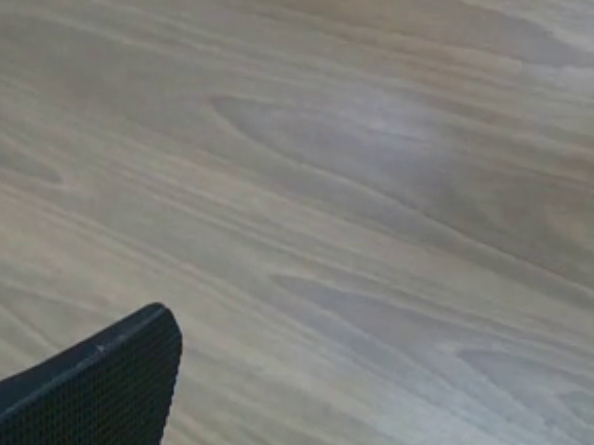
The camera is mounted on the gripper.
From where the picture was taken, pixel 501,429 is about 13 in away.
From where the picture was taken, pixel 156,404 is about 6 in away.
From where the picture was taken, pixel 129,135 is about 17 in away.
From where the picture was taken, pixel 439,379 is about 13 in away.
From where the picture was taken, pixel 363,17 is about 15 in away.
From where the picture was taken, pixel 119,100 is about 18 in away.
